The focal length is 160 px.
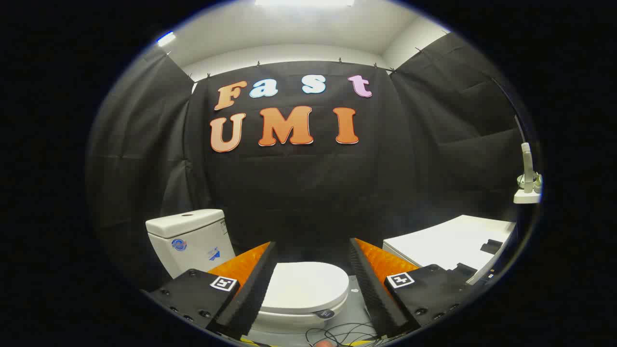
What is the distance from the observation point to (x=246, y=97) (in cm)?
107.8

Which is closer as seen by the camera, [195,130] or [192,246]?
[192,246]

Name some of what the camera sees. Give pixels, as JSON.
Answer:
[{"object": "white fixture", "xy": [527, 180]}]

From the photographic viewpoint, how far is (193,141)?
1035mm

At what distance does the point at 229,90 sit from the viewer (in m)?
1.07

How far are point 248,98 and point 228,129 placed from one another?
355mm

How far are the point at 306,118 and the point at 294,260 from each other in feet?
4.09

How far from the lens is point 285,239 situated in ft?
3.56

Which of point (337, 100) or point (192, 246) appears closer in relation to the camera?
point (192, 246)

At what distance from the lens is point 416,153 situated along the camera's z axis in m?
1.08

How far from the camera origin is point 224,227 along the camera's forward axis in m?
0.60

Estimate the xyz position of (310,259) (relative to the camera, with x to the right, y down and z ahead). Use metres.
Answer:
(-0.030, 0.710, 1.087)

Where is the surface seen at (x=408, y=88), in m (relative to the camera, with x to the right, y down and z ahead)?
(0.894, -0.989, 1.052)

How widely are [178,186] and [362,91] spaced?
5.951 feet

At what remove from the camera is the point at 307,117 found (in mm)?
1087

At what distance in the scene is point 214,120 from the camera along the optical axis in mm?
1060

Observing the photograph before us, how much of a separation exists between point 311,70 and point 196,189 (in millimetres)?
1587
